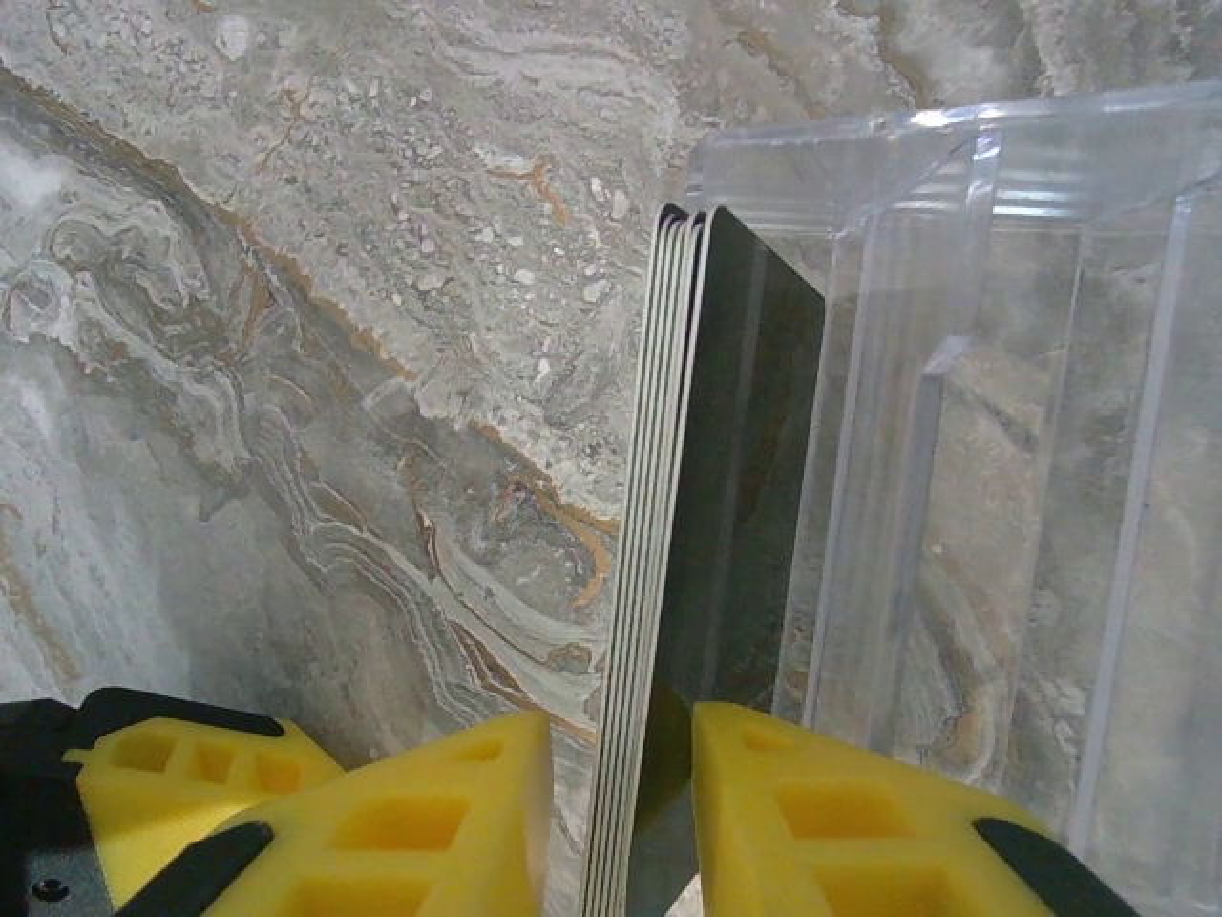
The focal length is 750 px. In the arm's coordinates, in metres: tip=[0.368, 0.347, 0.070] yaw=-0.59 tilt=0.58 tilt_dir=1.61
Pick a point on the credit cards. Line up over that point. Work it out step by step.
Credit cards: pixel (716, 535)
Where the gripper would land: (621, 741)
Offset right in the picture ≈ 0.012 m
Offset up in the picture ≈ 0.026 m
Picture right, in the arm's axes = (cos(yaw), sin(yaw)) = (cos(-0.59), sin(-0.59)) = (0.831, -0.556)
Picture up, in the arm's axes = (-sin(yaw), cos(yaw)) = (0.556, 0.831)
Move = offset right * picture right + offset up * picture up = 0.012 * (0.831, -0.556) + 0.026 * (0.556, 0.831) = (0.024, 0.015) m
Target = tip + move = (0.368, 0.347) + (0.024, 0.015) = (0.392, 0.362) m
Length of the move = sqrt(0.024^2 + 0.015^2) = 0.028 m
Lined up before the move (within 0.02 m)? 0.028 >= 0.02, so no
